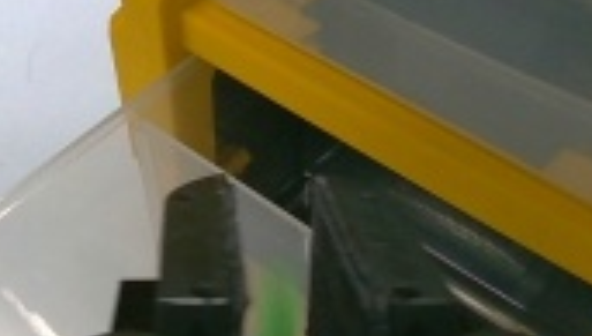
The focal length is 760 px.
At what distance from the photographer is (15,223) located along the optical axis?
0.540 ft

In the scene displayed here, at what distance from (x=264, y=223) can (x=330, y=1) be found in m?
0.051

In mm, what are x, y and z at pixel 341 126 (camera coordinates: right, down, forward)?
(9, -9, 169)

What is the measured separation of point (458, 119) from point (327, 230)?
0.065m

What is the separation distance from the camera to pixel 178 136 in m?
0.196

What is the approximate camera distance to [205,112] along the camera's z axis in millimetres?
207

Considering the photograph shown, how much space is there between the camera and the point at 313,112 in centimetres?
17.2

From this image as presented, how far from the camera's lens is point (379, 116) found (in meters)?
0.162

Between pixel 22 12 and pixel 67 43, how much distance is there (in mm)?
39

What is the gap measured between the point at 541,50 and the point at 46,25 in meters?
0.300

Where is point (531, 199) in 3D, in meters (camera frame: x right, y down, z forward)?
(0.043, 0.006, 0.147)

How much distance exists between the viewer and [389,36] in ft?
0.514

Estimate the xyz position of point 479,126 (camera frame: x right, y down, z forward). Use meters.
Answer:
(0.035, -0.008, 0.152)

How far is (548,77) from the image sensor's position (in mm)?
140

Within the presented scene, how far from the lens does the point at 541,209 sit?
0.479ft

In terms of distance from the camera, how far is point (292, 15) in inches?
6.68
